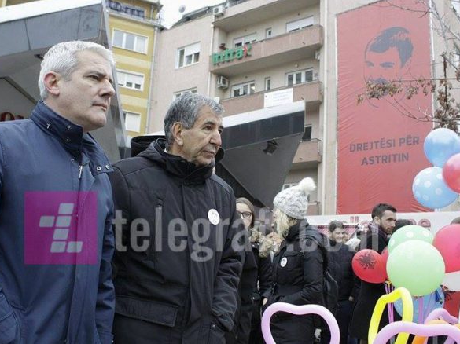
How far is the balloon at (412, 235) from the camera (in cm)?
378.6
